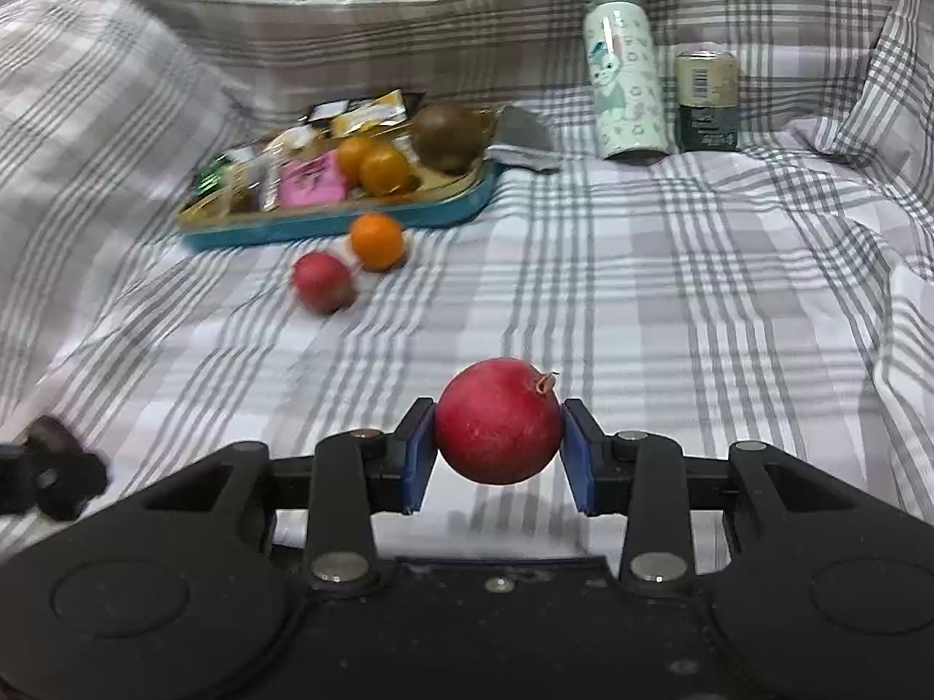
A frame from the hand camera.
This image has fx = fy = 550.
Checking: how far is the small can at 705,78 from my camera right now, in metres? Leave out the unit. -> 0.43
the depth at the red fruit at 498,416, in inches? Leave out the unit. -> 5
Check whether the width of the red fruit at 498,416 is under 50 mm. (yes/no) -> Yes.
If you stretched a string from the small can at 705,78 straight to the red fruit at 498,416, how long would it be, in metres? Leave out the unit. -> 0.41
